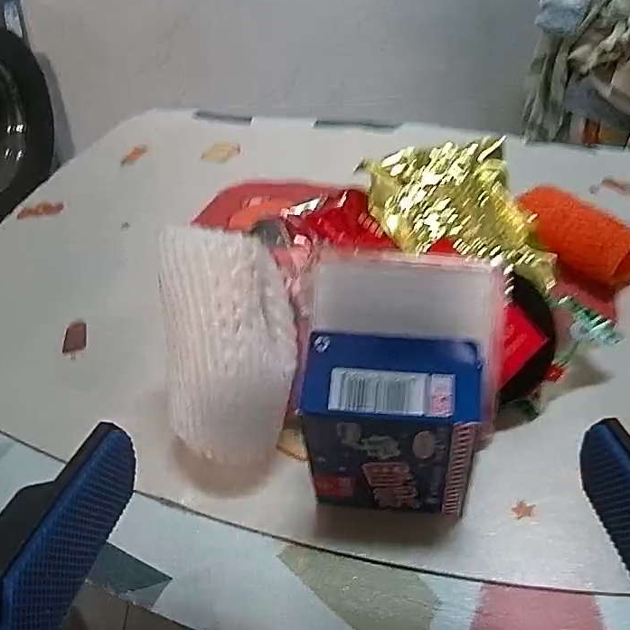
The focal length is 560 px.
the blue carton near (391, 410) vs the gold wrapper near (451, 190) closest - The blue carton
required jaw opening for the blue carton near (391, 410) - 0.076 m
